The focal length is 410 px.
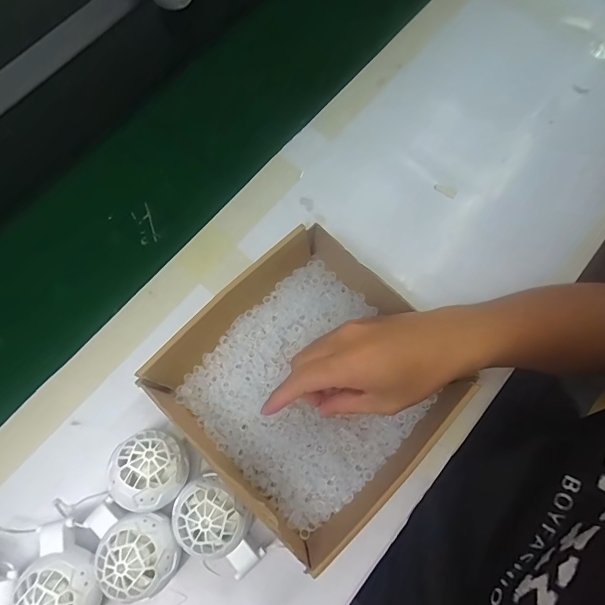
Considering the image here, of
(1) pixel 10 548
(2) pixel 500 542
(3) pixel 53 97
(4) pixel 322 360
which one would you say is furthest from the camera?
(3) pixel 53 97

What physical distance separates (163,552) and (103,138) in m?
0.640

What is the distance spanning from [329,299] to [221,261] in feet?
0.397

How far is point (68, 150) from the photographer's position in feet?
2.298

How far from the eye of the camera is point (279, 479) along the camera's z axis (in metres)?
0.356

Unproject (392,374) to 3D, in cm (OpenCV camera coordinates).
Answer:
(6.5, 5.2, 29.0)

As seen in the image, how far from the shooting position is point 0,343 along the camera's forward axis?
420mm

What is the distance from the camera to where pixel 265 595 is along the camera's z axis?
347 millimetres

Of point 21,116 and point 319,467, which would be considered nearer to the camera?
point 319,467

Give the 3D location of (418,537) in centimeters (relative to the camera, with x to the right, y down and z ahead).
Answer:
(12.2, 24.6, 42.4)

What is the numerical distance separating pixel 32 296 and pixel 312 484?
1.149ft

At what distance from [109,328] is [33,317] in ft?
0.318

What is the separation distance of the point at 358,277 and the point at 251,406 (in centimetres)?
16.3

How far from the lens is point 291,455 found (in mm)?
360

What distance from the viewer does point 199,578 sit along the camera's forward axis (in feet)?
1.151

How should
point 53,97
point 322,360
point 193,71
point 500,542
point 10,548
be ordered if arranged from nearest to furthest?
point 322,360
point 10,548
point 500,542
point 193,71
point 53,97

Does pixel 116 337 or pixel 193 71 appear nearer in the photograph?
pixel 116 337

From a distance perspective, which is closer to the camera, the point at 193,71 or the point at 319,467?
the point at 319,467

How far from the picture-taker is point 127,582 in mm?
301

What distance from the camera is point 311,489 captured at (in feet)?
1.156

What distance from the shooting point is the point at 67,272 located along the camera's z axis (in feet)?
1.450

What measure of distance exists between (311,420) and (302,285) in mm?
129

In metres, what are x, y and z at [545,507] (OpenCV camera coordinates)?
(0.242, 0.204, 0.404)
